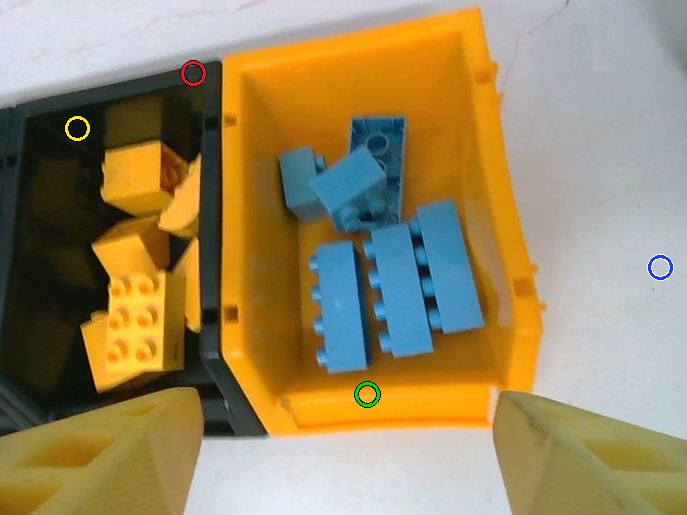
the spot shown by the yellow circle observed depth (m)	0.237
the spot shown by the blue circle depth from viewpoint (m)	0.217
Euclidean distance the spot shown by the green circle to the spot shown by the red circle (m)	0.173
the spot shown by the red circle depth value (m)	0.207
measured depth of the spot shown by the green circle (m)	0.189
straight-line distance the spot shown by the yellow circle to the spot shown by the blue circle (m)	0.321
